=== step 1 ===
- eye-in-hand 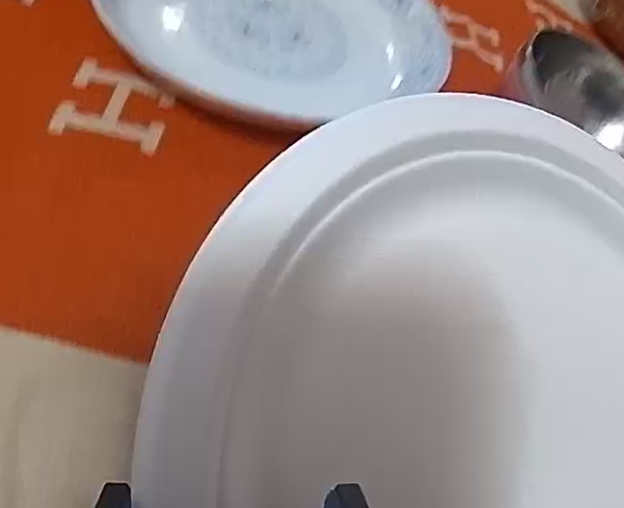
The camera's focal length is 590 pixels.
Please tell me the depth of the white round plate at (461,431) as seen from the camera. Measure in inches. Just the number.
6.4
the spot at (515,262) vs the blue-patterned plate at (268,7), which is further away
blue-patterned plate at (268,7)
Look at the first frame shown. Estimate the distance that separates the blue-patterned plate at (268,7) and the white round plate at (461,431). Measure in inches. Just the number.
9.3
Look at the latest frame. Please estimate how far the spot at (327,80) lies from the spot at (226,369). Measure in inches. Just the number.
7.7
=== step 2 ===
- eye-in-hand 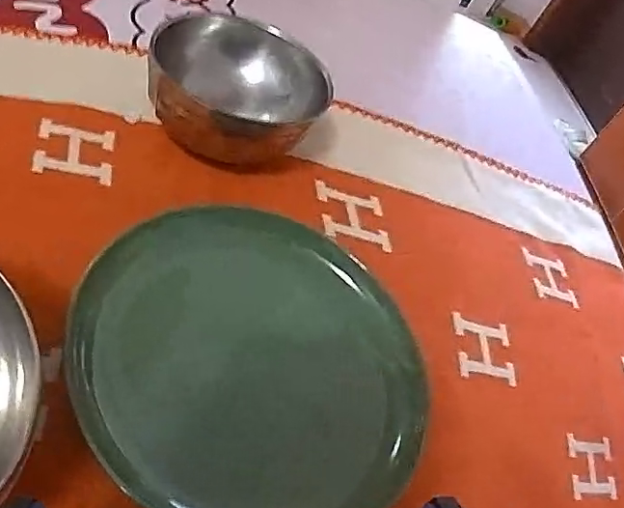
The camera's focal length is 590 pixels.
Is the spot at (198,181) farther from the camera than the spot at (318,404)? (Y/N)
Y
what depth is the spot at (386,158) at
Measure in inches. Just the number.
17.0
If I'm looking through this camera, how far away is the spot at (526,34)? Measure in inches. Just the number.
122.5
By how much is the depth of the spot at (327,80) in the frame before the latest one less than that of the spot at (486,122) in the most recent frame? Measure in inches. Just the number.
10.1
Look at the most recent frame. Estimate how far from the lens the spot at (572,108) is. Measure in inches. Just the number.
110.3
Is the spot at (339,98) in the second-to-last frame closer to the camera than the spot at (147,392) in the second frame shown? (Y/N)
N
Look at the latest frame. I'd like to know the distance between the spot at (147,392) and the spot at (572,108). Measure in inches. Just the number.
119.8
